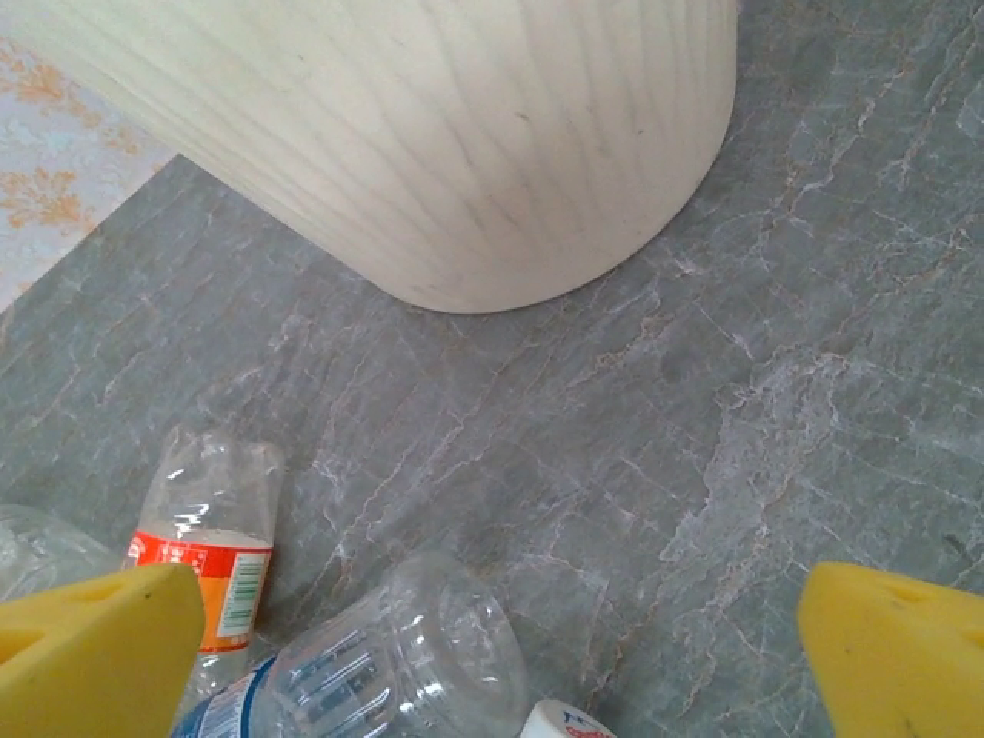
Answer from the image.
To center on the bin at pixel (462, 139), the arm must translate left.
The gripper's vertical error to the bin at pixel (462, 139), expressed in its own frame, is 5.5 cm up.
The forward offset of the bin at pixel (462, 139) from the gripper's fingertips along the approach axis is 11.3 cm.
